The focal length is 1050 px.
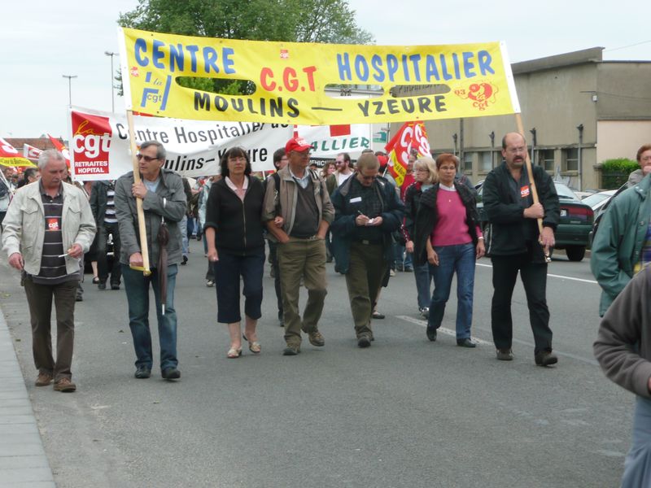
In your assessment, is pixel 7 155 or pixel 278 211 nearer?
pixel 278 211

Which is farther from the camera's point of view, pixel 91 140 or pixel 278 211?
pixel 91 140

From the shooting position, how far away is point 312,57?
998 cm

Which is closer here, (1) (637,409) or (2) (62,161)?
(1) (637,409)

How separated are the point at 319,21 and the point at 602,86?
1322 inches

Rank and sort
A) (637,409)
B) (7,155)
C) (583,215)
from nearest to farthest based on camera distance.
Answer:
(637,409) < (583,215) < (7,155)

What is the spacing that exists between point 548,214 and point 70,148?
6.12 meters

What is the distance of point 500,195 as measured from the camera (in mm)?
8836

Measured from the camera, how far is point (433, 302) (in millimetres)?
10219

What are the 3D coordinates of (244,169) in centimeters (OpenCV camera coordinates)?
(-71, -66, 927)

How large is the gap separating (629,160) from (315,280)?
41.1 metres

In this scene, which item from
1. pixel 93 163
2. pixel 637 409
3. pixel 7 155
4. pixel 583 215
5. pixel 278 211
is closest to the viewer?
pixel 637 409

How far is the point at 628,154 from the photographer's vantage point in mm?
50062

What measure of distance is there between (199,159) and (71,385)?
4325mm

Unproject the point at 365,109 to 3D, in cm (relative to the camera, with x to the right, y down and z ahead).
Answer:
(38, -129, 1005)

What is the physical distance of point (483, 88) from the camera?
10.1 metres

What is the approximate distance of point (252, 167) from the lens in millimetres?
11328

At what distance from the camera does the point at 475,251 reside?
1027 centimetres

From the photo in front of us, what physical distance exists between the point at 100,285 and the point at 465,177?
7067 mm

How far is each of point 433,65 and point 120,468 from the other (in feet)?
18.6

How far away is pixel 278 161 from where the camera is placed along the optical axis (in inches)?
458

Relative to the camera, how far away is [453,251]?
1016 cm

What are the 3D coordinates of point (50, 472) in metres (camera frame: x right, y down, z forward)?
(-1.50, 1.25, 5.73)
